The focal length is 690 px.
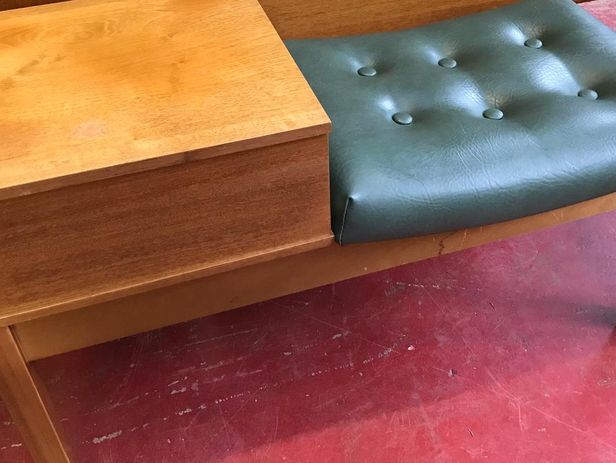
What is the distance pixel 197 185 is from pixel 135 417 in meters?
0.55

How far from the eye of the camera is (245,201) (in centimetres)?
77

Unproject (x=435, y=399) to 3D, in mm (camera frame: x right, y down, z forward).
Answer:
(207, 270, 1124)

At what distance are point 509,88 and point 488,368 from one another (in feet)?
1.53

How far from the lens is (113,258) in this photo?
0.77 m

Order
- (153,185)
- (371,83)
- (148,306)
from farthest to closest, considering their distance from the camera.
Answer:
(371,83) → (148,306) → (153,185)

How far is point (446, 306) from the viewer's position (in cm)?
128

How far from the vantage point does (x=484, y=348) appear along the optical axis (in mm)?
1199

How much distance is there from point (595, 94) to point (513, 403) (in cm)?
50

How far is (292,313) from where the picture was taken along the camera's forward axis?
128 centimetres

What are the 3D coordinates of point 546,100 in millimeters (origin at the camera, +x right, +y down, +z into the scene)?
(345, -189, 982)

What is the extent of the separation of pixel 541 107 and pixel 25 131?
0.68m

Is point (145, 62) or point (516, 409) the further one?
point (516, 409)

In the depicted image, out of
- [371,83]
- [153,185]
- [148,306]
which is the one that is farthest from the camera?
[371,83]

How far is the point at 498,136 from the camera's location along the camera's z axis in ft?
2.98

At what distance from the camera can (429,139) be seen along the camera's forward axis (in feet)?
2.96

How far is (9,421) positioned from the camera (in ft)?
3.71

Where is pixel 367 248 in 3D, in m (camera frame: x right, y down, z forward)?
(0.08, 0.02, 0.91)

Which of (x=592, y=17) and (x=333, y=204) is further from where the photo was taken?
(x=592, y=17)

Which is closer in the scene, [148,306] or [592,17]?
[148,306]

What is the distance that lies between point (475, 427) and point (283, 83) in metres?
0.63

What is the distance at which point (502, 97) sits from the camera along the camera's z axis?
3.33ft

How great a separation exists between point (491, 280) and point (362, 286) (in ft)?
0.82
